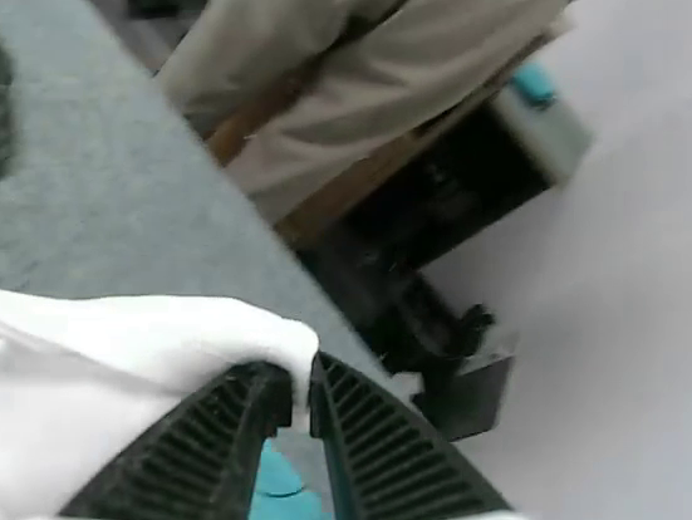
**Question:** For the log: distance between the spot at (510, 437) and the spot at (658, 114), in meters?
**Answer:** Around 0.79 metres, point to point.

**Question:** For the log: distance between the spot at (521, 83) and the spot at (661, 130), in meters?
**Answer:** Around 0.33 metres, point to point.

**Question:** For the log: distance between the spot at (201, 397) and the spot at (675, 40), in meters?
**Answer:** Around 1.48 metres, point to point.

**Question:** Find the depth of the spot at (201, 397). (in meters)
**Answer:** That's 0.11 metres.

**Question:** Looking at this photo, is the spot at (661, 130) farther from the camera than the spot at (221, 357)? Return a boolean.
**Answer:** true

**Question:** The spot at (658, 114) — depth, in meters?
**Answer:** I'd estimate 1.29 metres.

**Question:** What is the depth value of the spot at (521, 83), in meters?
**Answer:** Roughly 1.40 metres.

